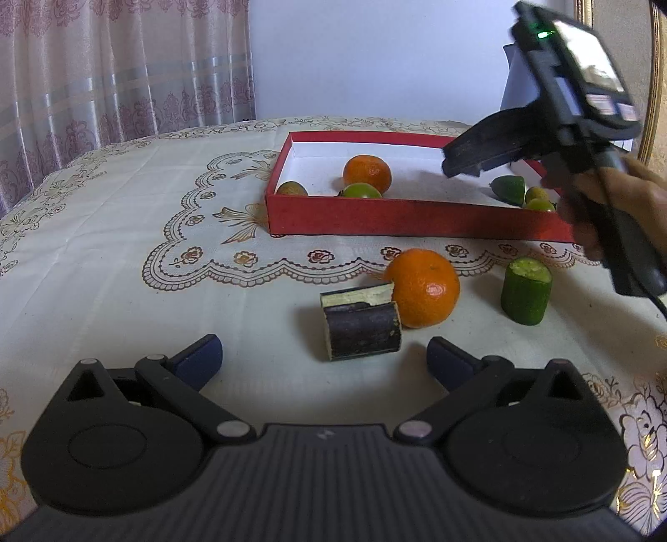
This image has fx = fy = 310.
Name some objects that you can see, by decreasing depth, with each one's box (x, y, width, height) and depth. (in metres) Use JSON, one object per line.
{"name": "small green fruit", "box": [490, 175, 36, 31], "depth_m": 0.272}
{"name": "small green fruit", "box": [525, 199, 31, 13], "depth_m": 0.227}
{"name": "small green fruit", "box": [342, 183, 40, 15], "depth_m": 0.224}
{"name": "red box", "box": [266, 131, 307, 111], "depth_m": 0.211}
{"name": "green cucumber piece", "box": [501, 257, 51, 68], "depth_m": 0.155}

